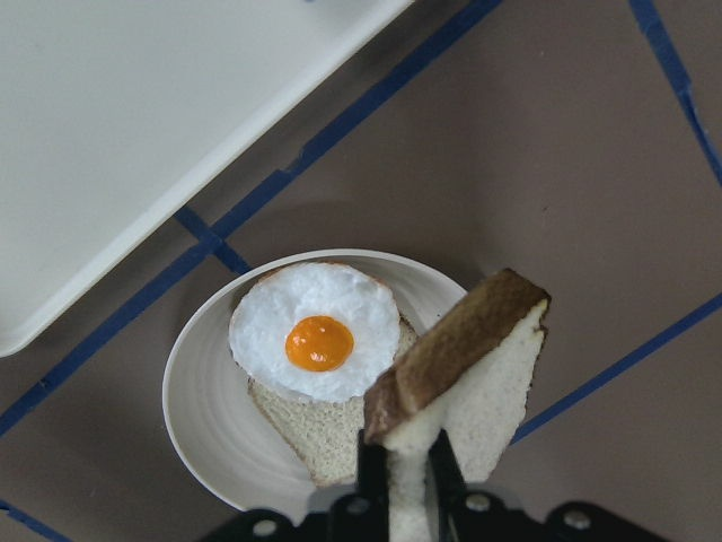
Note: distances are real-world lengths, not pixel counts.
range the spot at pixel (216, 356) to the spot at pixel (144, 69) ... 15.9 centimeters
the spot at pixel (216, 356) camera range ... 30.7 centimeters
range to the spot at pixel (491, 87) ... 26.5 centimeters
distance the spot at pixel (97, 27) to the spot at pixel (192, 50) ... 4.2 centimeters
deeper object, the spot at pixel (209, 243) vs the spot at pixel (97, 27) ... The spot at pixel (209, 243)
